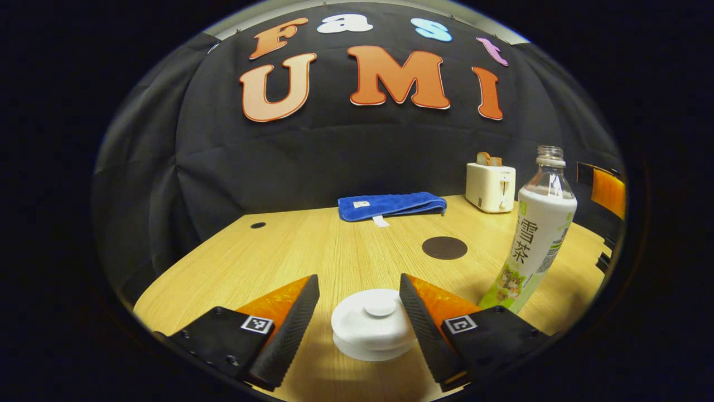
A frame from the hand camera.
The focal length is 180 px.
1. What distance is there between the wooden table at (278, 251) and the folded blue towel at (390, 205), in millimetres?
It comes to 349mm.
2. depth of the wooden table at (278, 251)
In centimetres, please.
Maybe 36.7cm.
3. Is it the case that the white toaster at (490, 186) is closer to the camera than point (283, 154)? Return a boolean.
true
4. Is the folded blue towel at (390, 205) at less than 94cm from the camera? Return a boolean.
true
